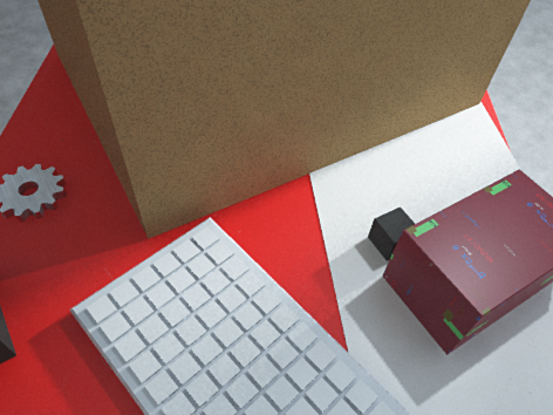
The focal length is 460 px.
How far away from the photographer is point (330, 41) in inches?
13.51

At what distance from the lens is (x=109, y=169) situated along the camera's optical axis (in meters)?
0.449

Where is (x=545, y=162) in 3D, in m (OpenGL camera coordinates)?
(0.874, 0.147, -1.494)

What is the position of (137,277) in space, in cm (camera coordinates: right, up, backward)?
(-10.7, -5.4, -36.0)

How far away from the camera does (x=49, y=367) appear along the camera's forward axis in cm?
33.2

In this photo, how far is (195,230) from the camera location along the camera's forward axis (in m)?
0.393

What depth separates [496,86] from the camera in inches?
68.23

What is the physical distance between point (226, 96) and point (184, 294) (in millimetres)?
150

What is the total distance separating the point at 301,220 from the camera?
1.384 feet

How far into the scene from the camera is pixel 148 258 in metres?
0.375

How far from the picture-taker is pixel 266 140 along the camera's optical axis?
387 mm

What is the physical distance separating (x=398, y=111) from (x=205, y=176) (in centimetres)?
20.8

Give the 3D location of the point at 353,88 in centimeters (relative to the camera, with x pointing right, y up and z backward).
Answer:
(6.6, 10.2, -39.6)

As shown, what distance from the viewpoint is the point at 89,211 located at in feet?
1.369

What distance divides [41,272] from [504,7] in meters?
0.466
